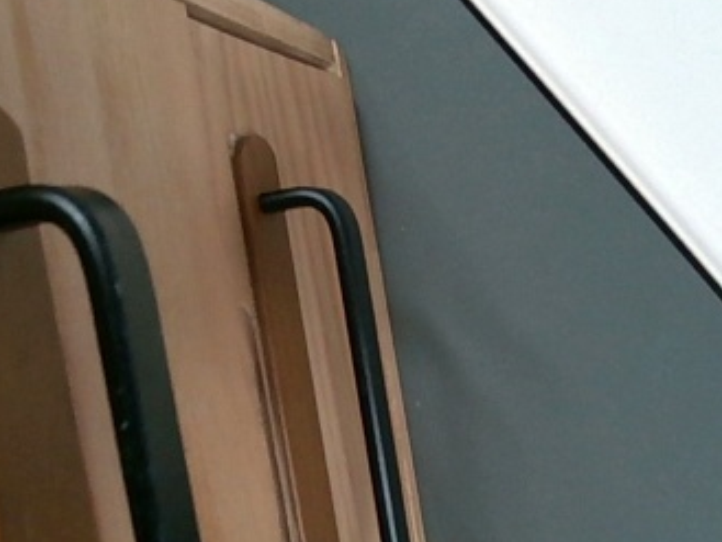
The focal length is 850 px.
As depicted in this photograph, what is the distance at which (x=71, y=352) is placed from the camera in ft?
0.634

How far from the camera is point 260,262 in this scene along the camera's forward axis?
29.7 cm

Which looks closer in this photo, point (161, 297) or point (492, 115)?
point (161, 297)

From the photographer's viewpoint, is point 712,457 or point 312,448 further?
point 712,457

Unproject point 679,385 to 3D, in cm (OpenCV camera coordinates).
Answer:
(14.1, 5.1, 38.5)

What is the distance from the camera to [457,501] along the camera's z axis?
424 mm

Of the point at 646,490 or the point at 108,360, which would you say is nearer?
the point at 108,360

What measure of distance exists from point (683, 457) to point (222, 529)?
9.18 inches

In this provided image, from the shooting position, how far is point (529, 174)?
398 mm

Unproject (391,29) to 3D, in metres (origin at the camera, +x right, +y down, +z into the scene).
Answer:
(0.014, -0.115, 0.412)

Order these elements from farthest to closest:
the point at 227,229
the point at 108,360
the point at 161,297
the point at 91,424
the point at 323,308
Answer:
the point at 323,308 > the point at 227,229 > the point at 161,297 > the point at 91,424 > the point at 108,360

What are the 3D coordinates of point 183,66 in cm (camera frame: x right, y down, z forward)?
(-5.8, -6.6, 27.4)

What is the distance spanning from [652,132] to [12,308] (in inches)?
11.49

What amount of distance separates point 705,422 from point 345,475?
16.6 cm

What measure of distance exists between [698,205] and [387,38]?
0.161 meters

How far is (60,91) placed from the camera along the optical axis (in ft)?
0.694

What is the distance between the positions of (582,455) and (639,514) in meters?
0.037

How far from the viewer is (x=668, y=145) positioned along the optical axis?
1.236ft

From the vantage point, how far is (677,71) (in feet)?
1.225

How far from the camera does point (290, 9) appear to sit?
0.426 meters

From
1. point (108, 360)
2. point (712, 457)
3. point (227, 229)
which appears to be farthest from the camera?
point (712, 457)

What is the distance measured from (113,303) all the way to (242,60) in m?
0.176

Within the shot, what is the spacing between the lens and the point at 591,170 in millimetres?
389
